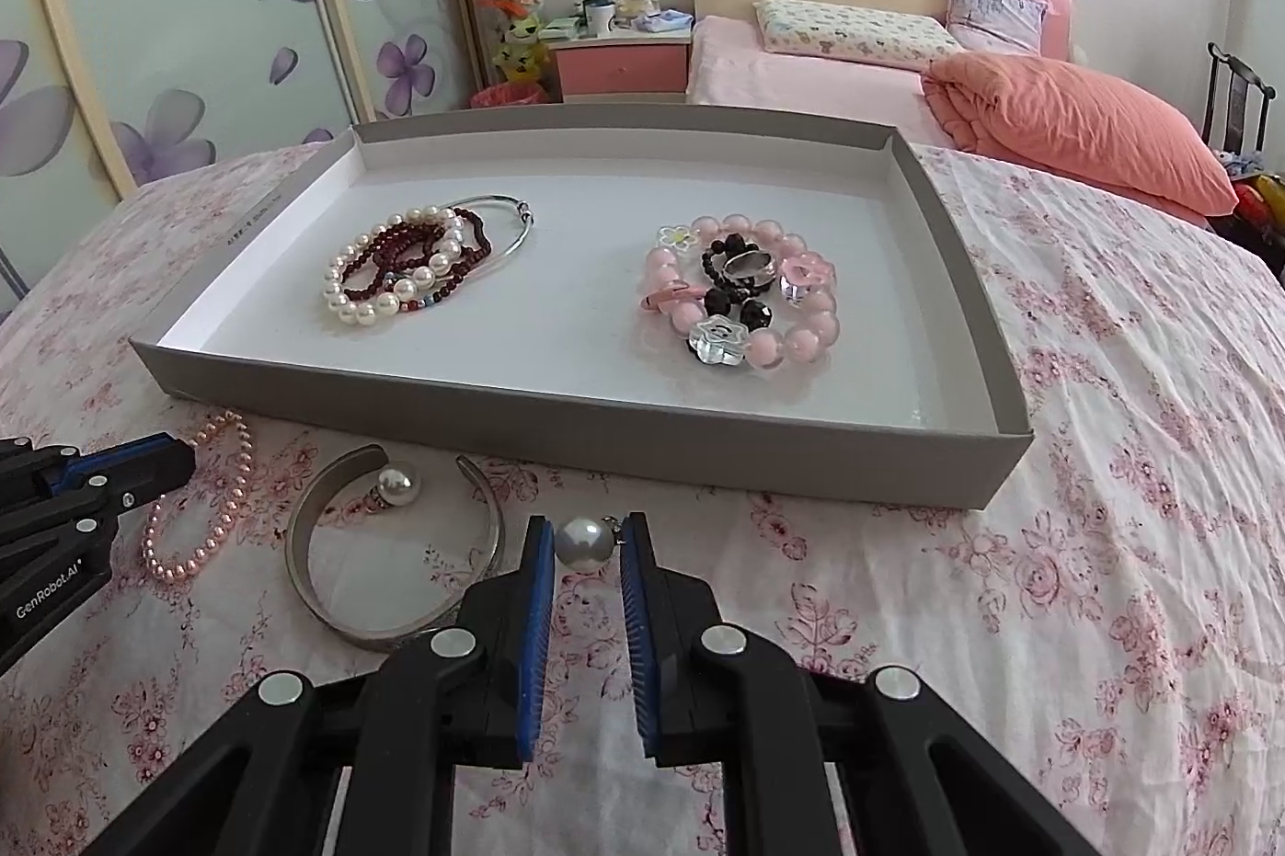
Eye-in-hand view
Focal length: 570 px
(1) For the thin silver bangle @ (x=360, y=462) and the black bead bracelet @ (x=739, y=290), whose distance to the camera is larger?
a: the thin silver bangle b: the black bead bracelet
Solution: b
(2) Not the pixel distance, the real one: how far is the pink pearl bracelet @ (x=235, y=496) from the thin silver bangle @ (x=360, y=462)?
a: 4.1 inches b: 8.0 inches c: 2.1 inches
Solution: c
